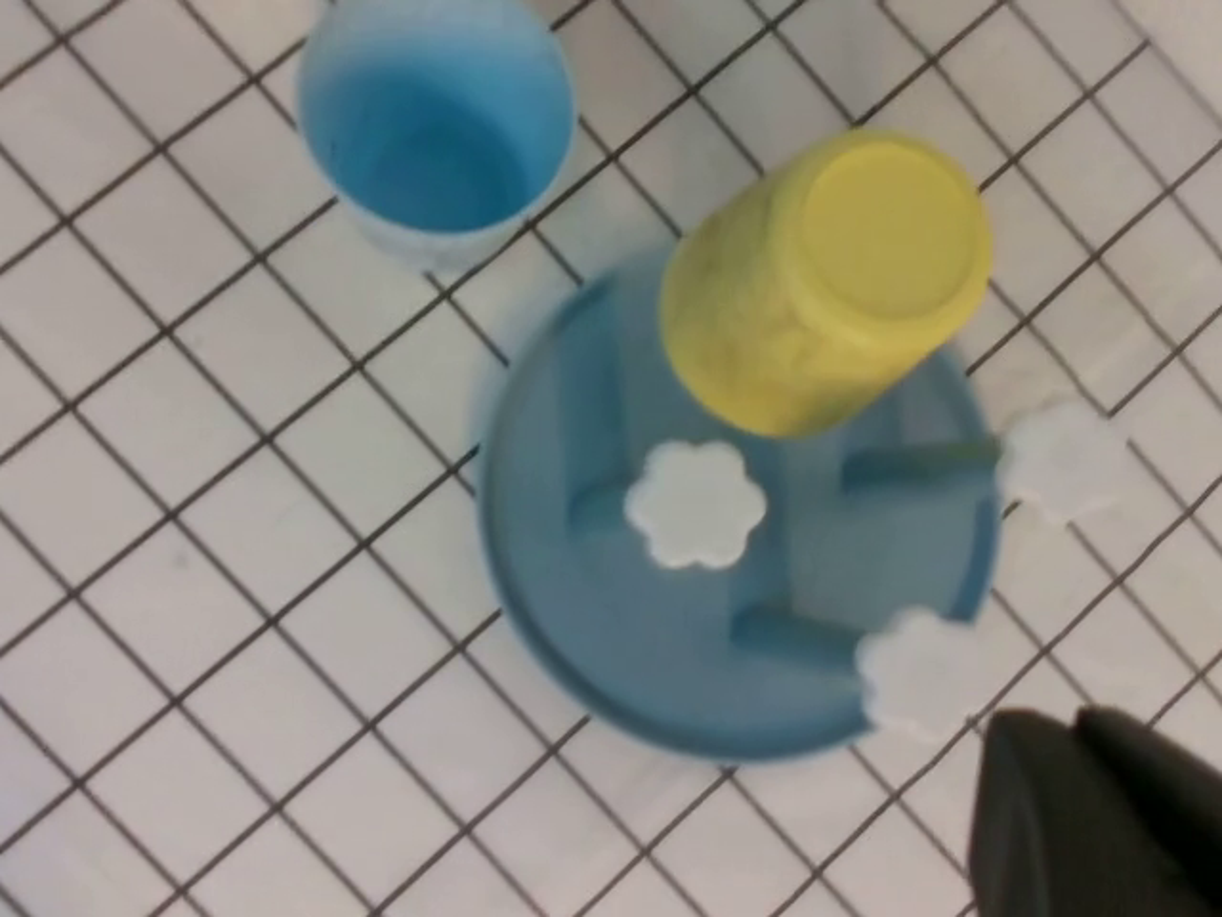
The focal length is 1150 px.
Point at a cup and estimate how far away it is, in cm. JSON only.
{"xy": [434, 104], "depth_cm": 39.0}
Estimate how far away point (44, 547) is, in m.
0.382
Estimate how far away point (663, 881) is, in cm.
40.5
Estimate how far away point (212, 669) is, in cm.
38.7
